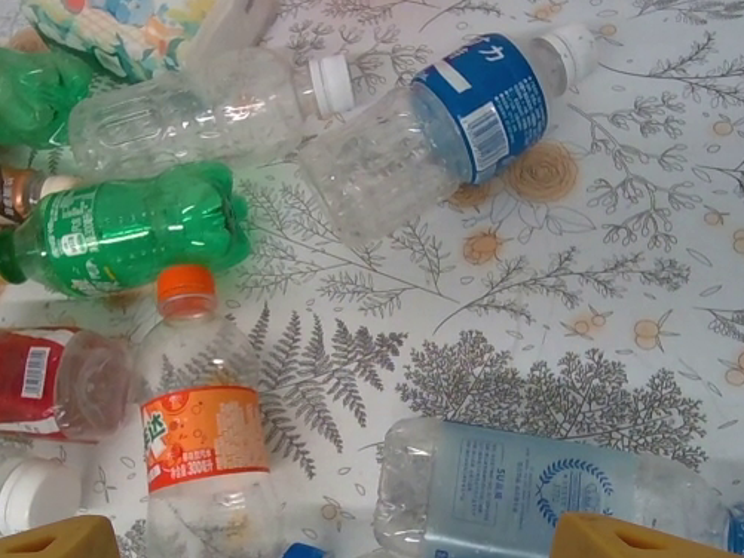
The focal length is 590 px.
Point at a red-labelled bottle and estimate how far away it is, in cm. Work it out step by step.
Position in the image: (11, 377)
Opposite edges: (16, 330), (16, 434)
Size in pixels = 434 − 330 = 104 px
Actual size ≈ 5.3 cm
Distance from the camera = focal length × actual size ÷ size in pixels = 590 × 5.3 ÷ 104 = 30.1 cm
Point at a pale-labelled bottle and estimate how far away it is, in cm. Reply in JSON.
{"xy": [530, 494], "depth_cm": 22.9}
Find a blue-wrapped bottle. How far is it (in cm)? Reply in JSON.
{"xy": [477, 119], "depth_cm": 28.0}
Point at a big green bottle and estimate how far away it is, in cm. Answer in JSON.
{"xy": [106, 227], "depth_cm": 30.4}
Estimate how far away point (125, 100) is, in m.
0.331
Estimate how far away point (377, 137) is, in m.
0.293
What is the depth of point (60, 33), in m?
0.382
